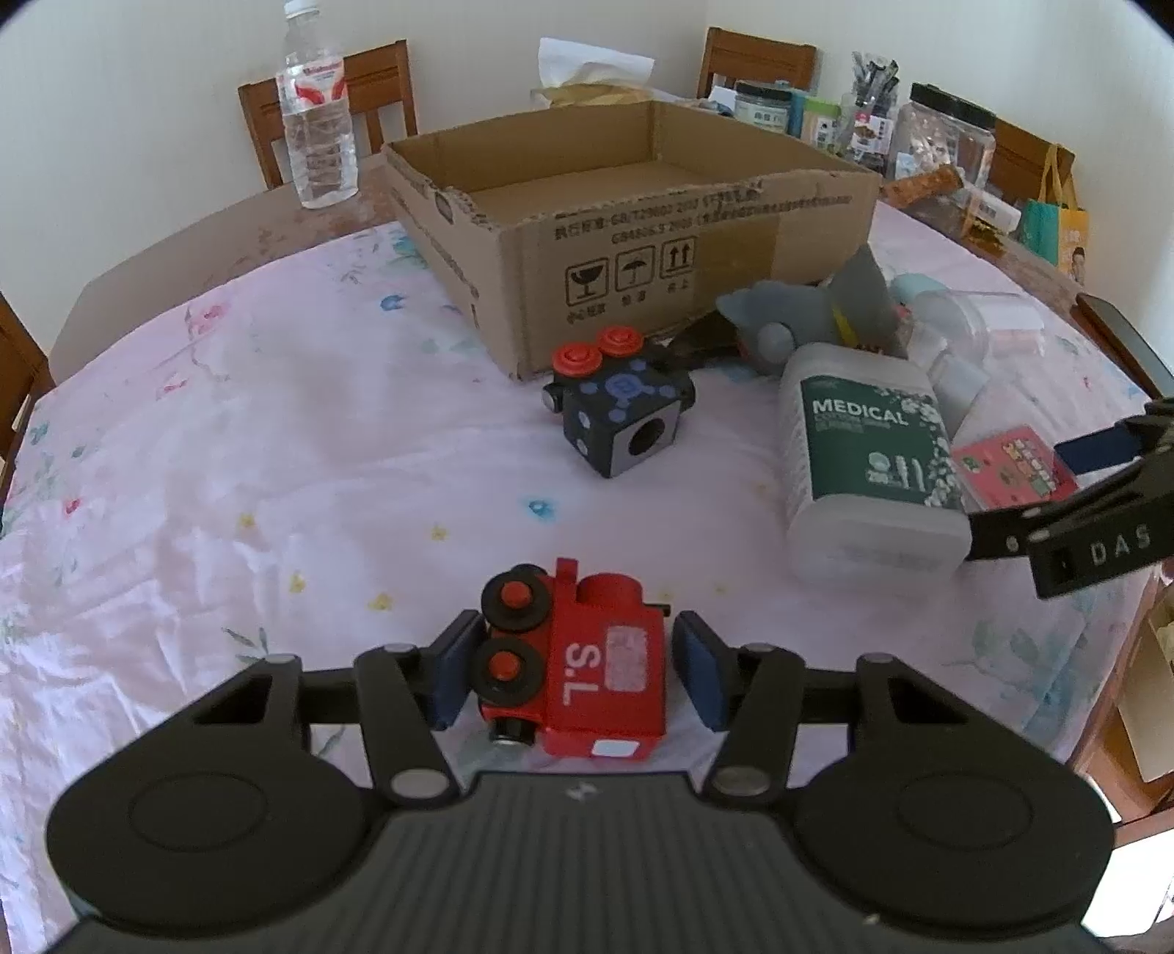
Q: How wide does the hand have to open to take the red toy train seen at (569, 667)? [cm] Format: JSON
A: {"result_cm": 4.5}
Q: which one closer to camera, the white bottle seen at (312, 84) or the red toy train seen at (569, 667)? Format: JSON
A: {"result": "red toy train"}
